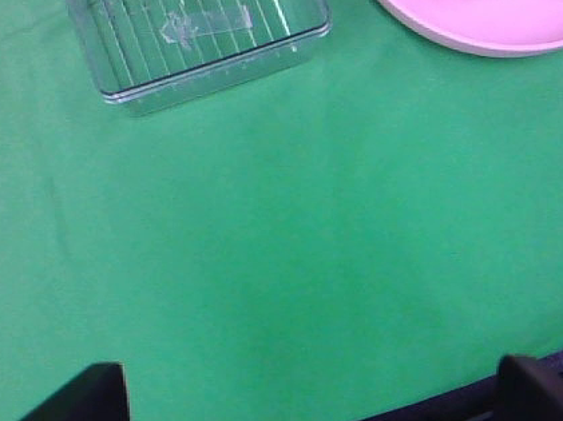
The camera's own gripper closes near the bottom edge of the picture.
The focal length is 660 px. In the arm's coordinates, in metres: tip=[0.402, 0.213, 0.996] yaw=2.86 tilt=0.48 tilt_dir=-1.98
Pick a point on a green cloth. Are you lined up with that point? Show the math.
Green cloth: pixel (306, 249)
Spot straight below the gripper: (266, 335)
Gap right in the image ≈ 0.023 m
Gap up in the image ≈ 0.050 m
Image right, in the arm's axes = (cos(yaw), sin(yaw)) = (cos(2.86), sin(2.86)) = (-0.961, 0.278)
Image up, in the arm's axes = (-sin(yaw), cos(yaw)) = (-0.278, -0.961)
Move = gap right * image right + gap up * image up = 0.023 * (-0.961, 0.278) + 0.050 * (-0.278, -0.961) = (-0.036, -0.042) m
Goal = tip + move = (0.402, 0.213) + (-0.036, -0.042) = (0.366, 0.171) m
Distance to move = sqrt((-0.036)^2 + (-0.042)^2) = 0.055 m
Lined up (within 0.02 m)? 0.055 >= 0.02, so no
